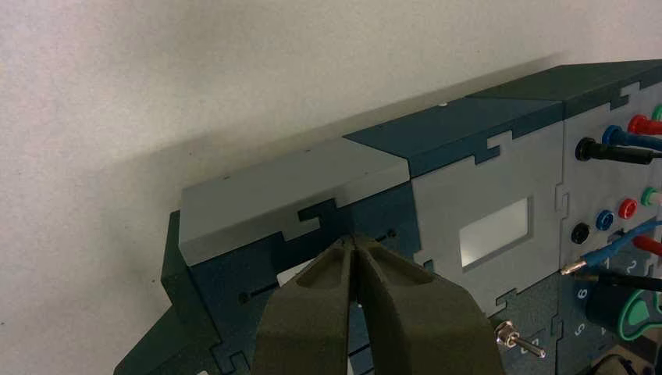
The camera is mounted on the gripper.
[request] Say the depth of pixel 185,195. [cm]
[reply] Around 17.3 cm.
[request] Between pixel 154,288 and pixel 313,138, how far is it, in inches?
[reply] Around 5.4 in.
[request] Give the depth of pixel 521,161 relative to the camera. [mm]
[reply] Around 177 mm.
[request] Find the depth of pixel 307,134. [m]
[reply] Around 0.220 m.
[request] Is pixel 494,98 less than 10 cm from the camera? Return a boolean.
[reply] False
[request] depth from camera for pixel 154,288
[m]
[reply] Around 0.209 m.
